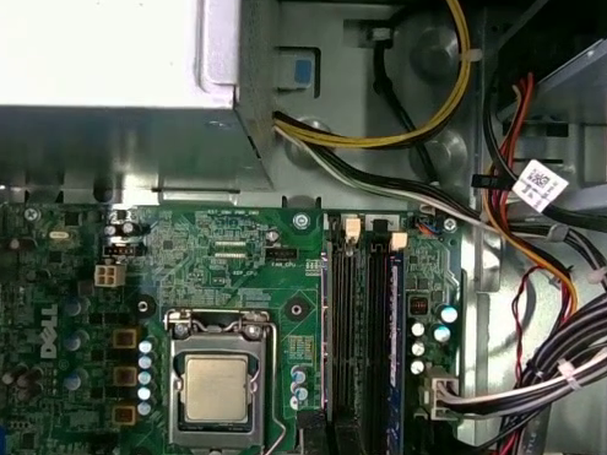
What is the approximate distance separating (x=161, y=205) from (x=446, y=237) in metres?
0.14

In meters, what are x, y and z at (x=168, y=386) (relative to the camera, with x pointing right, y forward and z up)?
(-0.065, 0.230, -0.076)

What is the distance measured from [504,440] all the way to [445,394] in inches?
1.25

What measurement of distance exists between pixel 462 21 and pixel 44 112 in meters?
0.16

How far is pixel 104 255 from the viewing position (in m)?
0.23

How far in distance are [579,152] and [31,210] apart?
27.4 centimetres

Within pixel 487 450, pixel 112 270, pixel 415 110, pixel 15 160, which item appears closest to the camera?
pixel 15 160

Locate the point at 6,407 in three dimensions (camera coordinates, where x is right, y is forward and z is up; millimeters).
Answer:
(-145, 232, -88)

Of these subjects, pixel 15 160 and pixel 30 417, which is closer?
pixel 15 160

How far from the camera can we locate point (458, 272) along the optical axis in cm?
23.7

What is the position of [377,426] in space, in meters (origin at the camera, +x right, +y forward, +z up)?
(0.035, 0.227, -0.094)

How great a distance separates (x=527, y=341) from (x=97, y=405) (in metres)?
0.22

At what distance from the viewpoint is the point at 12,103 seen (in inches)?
3.84

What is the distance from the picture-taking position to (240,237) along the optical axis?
23.7 centimetres

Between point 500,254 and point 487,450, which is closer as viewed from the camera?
point 487,450

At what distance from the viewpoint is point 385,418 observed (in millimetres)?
224

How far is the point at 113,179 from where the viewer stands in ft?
0.71

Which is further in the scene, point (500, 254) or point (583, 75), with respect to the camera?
point (500, 254)

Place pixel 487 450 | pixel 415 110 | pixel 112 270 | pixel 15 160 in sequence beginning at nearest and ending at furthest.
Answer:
pixel 15 160 → pixel 487 450 → pixel 112 270 → pixel 415 110

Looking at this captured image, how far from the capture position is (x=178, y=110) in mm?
99

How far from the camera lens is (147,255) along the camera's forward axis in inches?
9.30

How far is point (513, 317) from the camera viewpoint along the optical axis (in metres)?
0.25

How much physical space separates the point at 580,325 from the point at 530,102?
9.8 centimetres
